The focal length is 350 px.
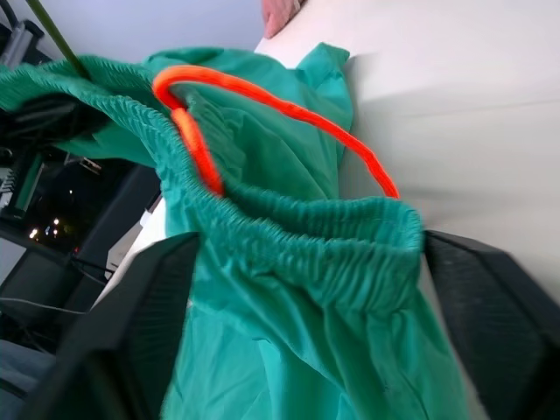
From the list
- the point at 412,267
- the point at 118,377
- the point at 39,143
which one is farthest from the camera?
the point at 39,143

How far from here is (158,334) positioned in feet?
0.23

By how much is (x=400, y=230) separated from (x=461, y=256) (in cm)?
1.7

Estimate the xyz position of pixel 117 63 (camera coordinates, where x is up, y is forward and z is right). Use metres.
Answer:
(0.067, 0.157, -0.074)

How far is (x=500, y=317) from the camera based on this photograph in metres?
0.07

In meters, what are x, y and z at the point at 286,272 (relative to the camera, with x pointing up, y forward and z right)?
(-0.017, 0.092, 0.002)

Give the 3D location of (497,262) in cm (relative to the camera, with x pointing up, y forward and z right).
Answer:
(-1.2, 7.4, 4.7)

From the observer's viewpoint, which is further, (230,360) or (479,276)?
(230,360)

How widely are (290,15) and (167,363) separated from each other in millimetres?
669

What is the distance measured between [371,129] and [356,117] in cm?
3.2

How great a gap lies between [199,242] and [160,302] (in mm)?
30

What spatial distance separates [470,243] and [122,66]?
158 millimetres

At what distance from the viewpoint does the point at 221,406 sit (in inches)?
7.53

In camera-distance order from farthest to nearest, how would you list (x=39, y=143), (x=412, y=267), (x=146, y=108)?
1. (x=39, y=143)
2. (x=146, y=108)
3. (x=412, y=267)

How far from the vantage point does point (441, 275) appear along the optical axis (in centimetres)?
8.7

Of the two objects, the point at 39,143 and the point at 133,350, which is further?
the point at 39,143

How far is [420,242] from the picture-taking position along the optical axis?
0.295 feet

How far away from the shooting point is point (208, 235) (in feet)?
0.34

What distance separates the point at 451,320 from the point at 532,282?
2.1cm

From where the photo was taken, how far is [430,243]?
0.297 ft

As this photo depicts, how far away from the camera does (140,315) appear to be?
0.07m

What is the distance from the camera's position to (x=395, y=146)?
0.778 ft

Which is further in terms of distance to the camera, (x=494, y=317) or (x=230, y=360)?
(x=230, y=360)
